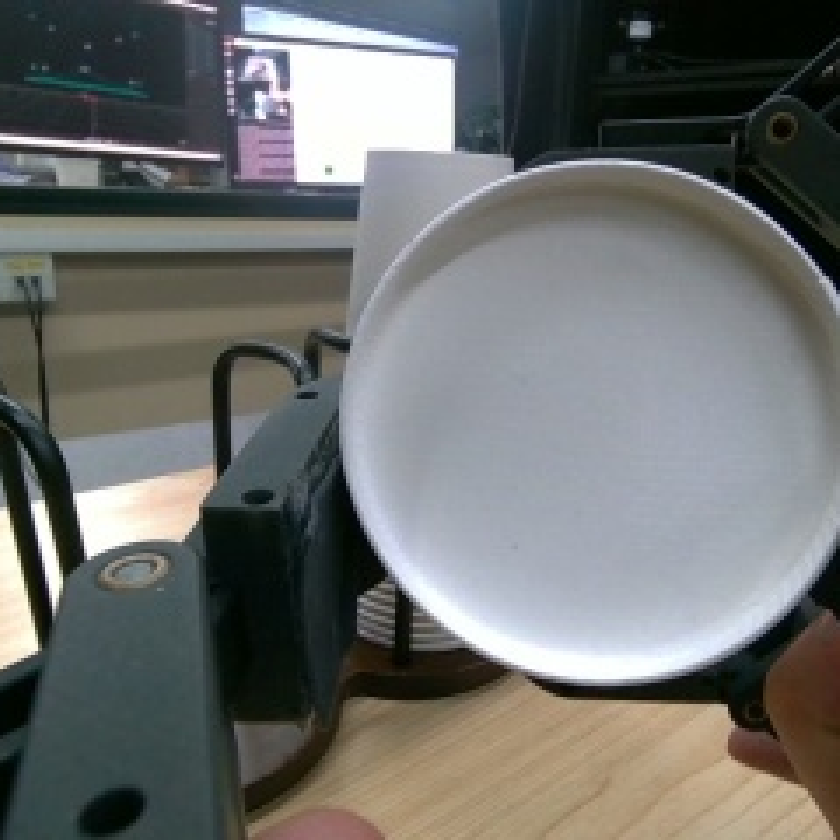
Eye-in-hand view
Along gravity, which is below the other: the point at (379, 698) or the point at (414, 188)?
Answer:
The point at (379, 698).
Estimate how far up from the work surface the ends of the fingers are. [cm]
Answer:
Approximately 15.4 centimetres.
